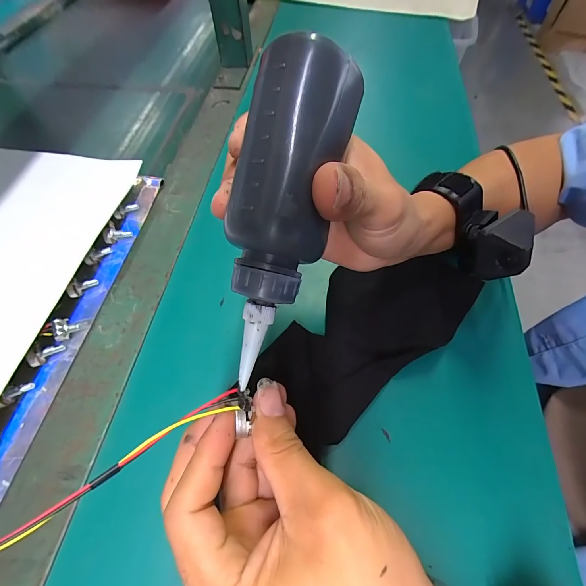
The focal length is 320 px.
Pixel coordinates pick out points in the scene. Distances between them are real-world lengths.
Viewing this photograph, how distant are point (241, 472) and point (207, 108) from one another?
0.450 m

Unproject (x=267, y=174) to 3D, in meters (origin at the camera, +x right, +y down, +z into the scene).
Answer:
(-0.010, -0.044, 0.119)

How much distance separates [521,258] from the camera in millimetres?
193

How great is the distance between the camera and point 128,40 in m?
0.752

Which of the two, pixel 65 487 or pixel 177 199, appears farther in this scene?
pixel 177 199

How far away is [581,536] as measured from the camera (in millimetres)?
277

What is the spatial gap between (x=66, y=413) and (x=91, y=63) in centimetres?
84.8

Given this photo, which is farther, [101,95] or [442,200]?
[101,95]

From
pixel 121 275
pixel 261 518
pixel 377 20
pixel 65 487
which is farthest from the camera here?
pixel 377 20

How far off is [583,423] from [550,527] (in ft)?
0.503

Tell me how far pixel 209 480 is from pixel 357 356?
14.5cm

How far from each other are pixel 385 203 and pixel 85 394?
0.819 ft

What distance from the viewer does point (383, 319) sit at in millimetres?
263

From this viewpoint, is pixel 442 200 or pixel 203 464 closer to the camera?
pixel 203 464

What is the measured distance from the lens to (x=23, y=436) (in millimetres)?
235

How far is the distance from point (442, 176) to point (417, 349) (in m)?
0.129

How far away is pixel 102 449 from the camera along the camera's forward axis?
21.8cm

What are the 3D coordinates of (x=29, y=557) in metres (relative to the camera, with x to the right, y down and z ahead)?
(-0.158, 0.158, 0.191)

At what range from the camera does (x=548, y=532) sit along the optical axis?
196 millimetres

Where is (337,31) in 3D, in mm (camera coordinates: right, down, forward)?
(82, -482, 587)

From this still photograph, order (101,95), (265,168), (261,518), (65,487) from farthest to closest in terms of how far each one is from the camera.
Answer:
1. (101,95)
2. (65,487)
3. (261,518)
4. (265,168)

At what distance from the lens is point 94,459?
21.5 centimetres

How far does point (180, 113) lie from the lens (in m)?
0.443
